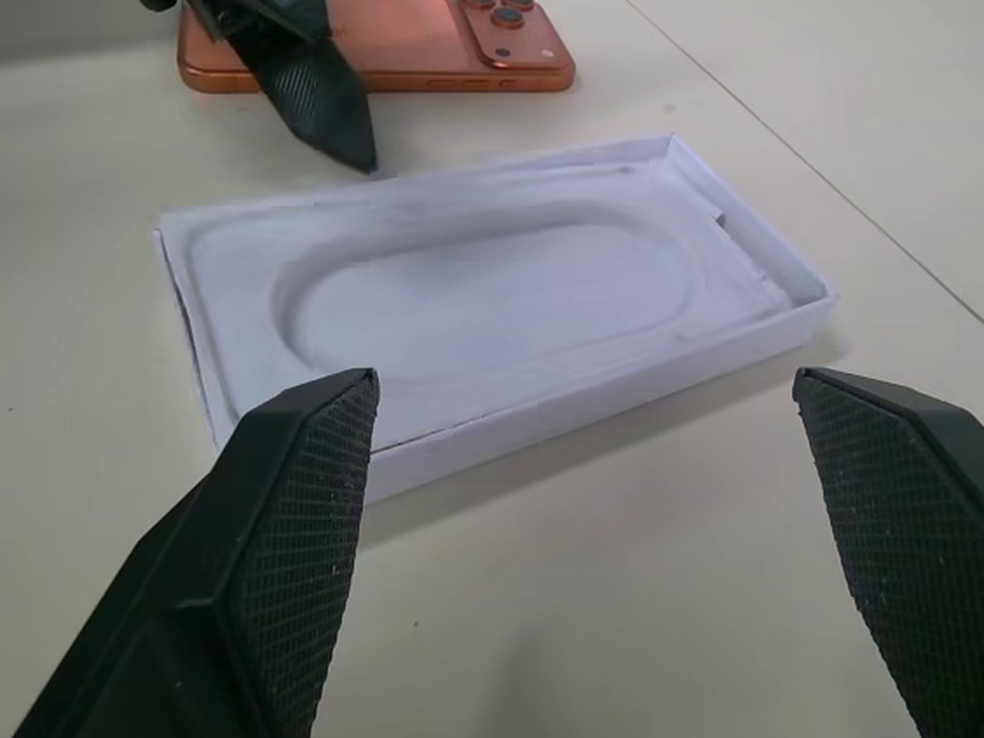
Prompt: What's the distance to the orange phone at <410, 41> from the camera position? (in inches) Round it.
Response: 12 in

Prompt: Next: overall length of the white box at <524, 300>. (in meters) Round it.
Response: 0.19 m

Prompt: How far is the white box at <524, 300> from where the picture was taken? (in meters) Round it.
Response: 0.22 m

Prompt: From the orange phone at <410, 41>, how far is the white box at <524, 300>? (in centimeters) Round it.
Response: 15 cm

